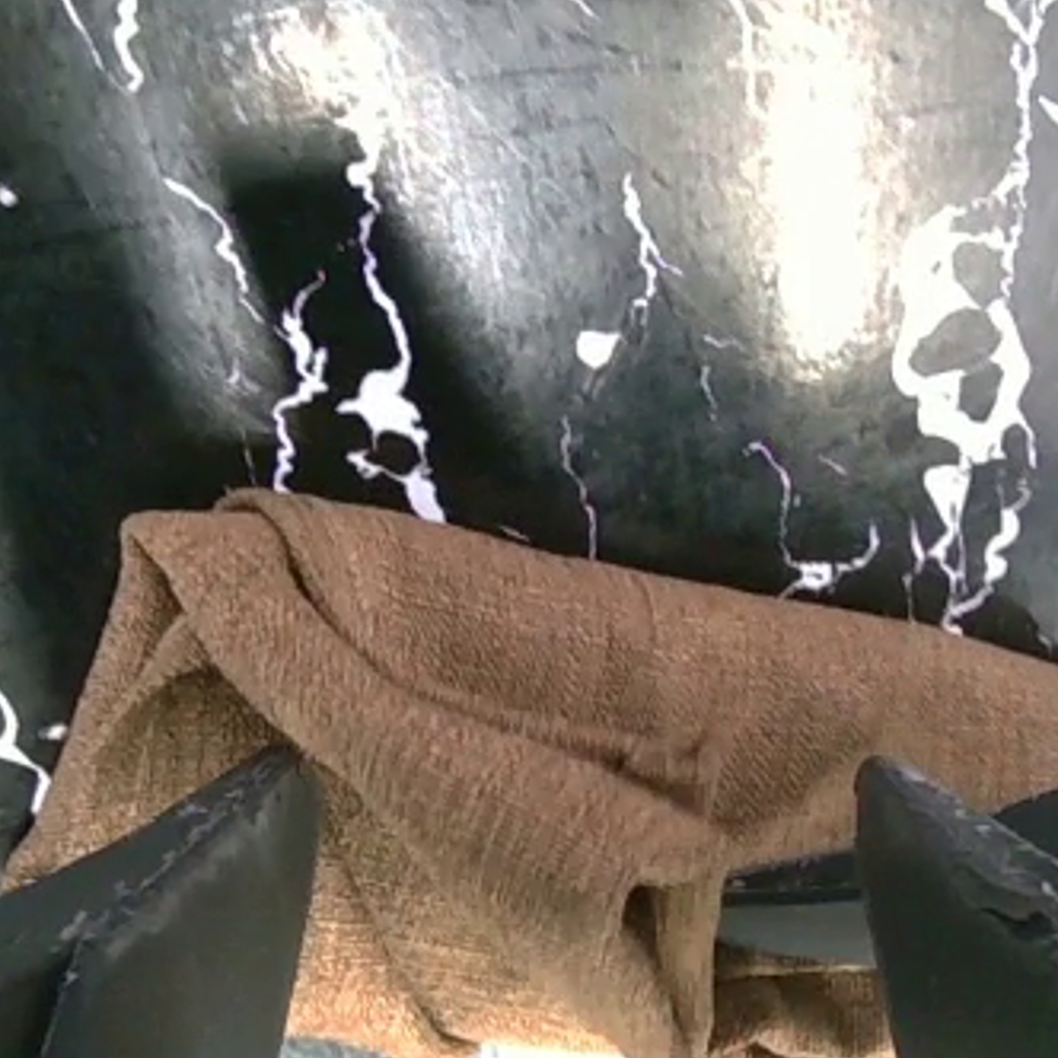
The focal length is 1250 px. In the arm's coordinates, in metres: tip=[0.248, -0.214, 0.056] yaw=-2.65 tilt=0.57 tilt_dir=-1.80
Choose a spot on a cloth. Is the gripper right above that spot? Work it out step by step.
Cloth: pixel (552, 740)
Going straight down, the gripper lands at: (594, 784)
Error right in the image ≈ -0.001 m
Error up in the image ≈ 0.000 m
Image right, in the arm's axes = (cos(yaw), sin(yaw)) = (cos(-2.65), sin(-2.65)) = (-0.882, -0.472)
Image up, in the arm's axes = (-sin(yaw), cos(yaw)) = (0.472, -0.882)
Move = error right × image right + error up × image up = -0.001 × (-0.882, -0.472) + 0.000 × (0.472, -0.882) = (0.001, 0.000) m
Goal = tip + move = (0.248, -0.214) + (0.001, 0.000) = (0.249, -0.214) m
Length of the move = √(0.001² + 0.000²) = 0.001 m
Lined up (within 0.02 m)? 0.001 < 0.02, so yes
